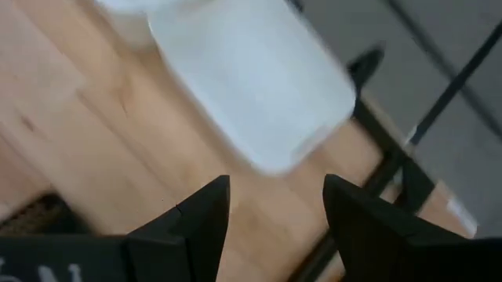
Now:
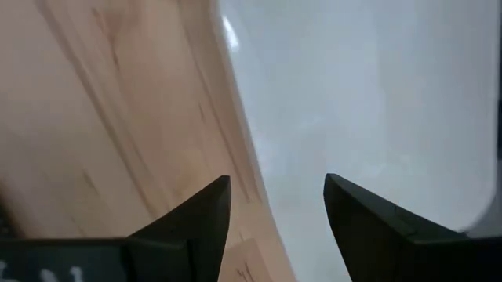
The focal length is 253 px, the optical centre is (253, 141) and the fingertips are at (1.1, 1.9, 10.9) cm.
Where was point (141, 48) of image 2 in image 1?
[139, 103]
